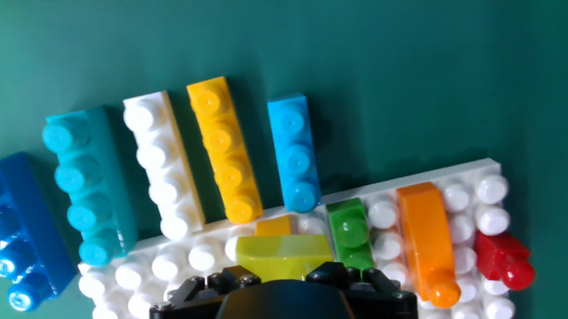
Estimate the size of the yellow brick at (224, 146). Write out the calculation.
Real size: about 12.2 cm
Endpoints: (205, 81), (247, 222)
Size in pixels = sqrt((247 - 205)^2 + (222 - 81)^2) = 147 px
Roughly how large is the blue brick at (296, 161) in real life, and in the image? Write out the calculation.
Real size: about 9.3 cm
Endpoints: (286, 97), (305, 212)
Size in pixels = sqrt((305 - 286)^2 + (212 - 97)^2) = 117 px
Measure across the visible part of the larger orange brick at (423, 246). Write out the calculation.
Real size: about 3.7 cm
Endpoints: (407, 250), (451, 242)
Size in pixels = sqrt((451 - 407)^2 + (250 - 242)^2) = 45 px
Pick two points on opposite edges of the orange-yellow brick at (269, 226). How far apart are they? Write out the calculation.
Real size: about 3.2 cm
Endpoints: (256, 228), (291, 224)
Size in pixels = sqrt((291 - 256)^2 + (228 - 224)^2) = 35 px
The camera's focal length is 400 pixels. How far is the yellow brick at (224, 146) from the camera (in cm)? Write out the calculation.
Depth = focal length * real size / size in pixels = 400 * 12.2 / 147 = 33.2 cm
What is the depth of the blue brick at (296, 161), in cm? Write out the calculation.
Depth = focal length * real size / size in pixels = 400 * 9.3 / 117 = 31.8 cm
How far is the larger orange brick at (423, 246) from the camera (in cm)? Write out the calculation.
Depth = focal length * real size / size in pixels = 400 * 3.7 / 45 = 32.9 cm
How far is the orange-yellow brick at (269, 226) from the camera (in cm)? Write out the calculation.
Depth = focal length * real size / size in pixels = 400 * 3.2 / 35 = 36.6 cm
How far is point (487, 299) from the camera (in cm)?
38.0
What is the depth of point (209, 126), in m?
0.328
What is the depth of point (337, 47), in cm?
34.8
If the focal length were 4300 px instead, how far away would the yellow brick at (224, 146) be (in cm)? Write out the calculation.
Depth = focal length * real size / size in pixels = 4300 * 12.2 / 147 = 356.9 cm
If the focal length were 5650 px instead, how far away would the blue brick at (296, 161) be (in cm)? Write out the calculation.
Depth = focal length * real size / size in pixels = 5650 * 9.3 / 117 = 449.1 cm
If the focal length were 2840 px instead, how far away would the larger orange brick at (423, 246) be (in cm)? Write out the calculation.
Depth = focal length * real size / size in pixels = 2840 * 3.7 / 45 = 233.5 cm
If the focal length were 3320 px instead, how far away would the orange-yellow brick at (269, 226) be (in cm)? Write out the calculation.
Depth = focal length * real size / size in pixels = 3320 * 3.2 / 35 = 303.5 cm
